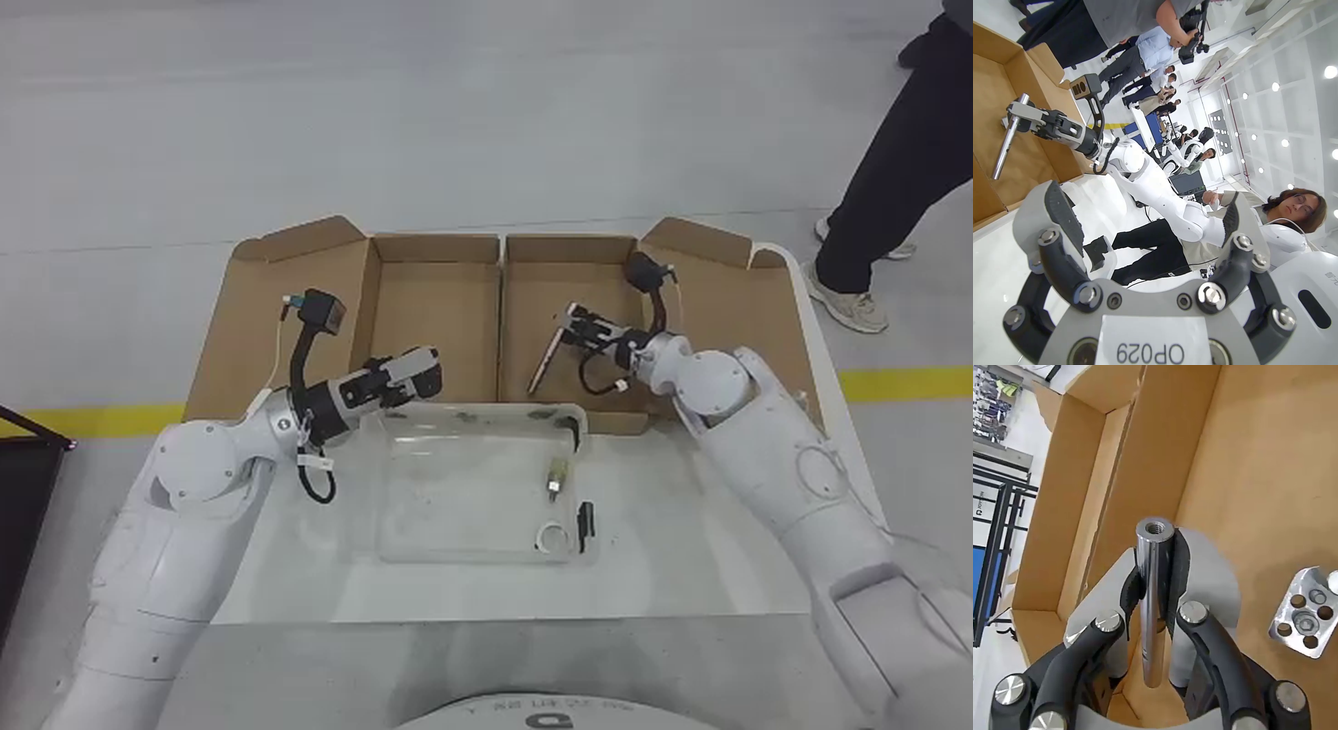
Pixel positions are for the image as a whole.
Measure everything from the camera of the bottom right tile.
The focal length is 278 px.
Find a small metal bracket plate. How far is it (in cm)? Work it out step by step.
Position in the image: (1312, 611)
Endpoints: (1291, 649), (1330, 572)
Size in pixels = sqrt((1330 - 1291)^2 + (649 - 572)^2) = 86 px
Real size ≈ 4.2 cm
Depth = focal length * real size / size in pixels = 278 * 4.2 / 86 = 13.6 cm
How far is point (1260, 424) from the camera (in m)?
0.190
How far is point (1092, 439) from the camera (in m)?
0.404
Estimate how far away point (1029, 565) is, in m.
0.380
